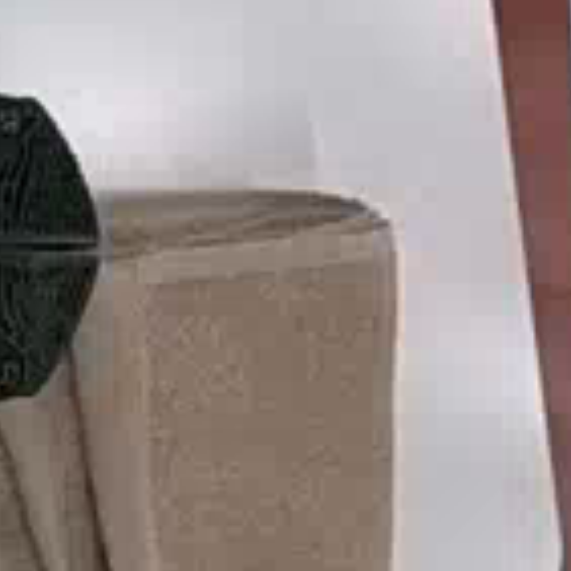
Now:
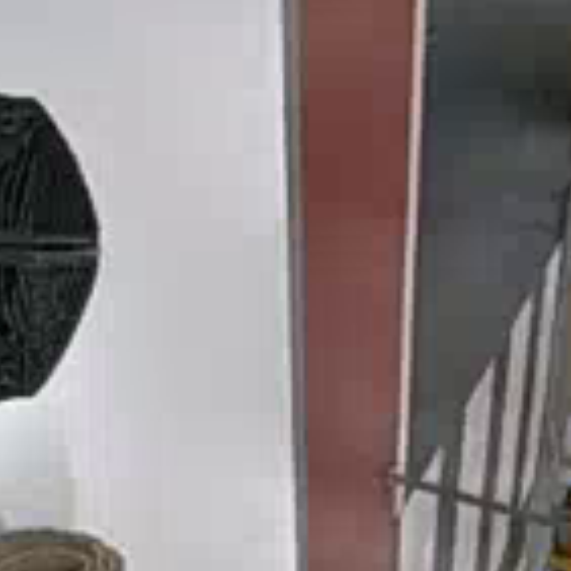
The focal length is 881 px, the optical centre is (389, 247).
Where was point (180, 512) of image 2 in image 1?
[403, 181]
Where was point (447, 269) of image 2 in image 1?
out of view
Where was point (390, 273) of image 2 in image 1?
[561, 88]
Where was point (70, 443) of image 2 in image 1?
[282, 69]
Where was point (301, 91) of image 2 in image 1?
out of view
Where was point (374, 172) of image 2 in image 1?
out of view
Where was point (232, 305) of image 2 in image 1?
out of view
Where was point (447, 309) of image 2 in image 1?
out of view
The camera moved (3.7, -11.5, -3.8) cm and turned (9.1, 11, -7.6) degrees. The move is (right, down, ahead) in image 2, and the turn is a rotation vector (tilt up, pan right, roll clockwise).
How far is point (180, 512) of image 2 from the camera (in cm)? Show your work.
Same point in image 1: (403, 181)
Lens distortion: small
Without the rotation = (403, 181) rotated by (-9.1, -11, 7.6) degrees = (232, 312)
Parallax in y = 312 - 512 = -200 px
Pixels from centre = 312 - 247 = 65 px
Depth = (focal length * move down - pixels from centre * move ahead) / parallax = (881 * (-11.5) - 65 * (-3.8)) / (-200) = (-10131.5 - (-247)) / (-200) = -9884.5 / (-200) = 49.4 cm
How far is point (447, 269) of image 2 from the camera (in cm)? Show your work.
Same point in image 1: out of view, so can't triangulate
Depth by eye ≈ 402.9 cm
